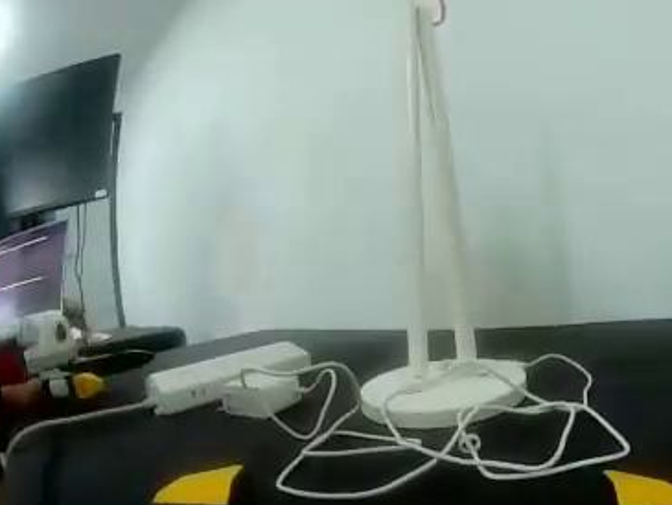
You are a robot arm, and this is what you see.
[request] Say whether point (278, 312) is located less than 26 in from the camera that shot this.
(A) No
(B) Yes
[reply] (A) No
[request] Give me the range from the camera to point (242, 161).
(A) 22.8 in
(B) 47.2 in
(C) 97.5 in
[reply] (B) 47.2 in
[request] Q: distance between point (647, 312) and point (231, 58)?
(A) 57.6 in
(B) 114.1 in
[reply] (A) 57.6 in
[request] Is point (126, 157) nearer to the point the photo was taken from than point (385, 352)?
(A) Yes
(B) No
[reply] (B) No
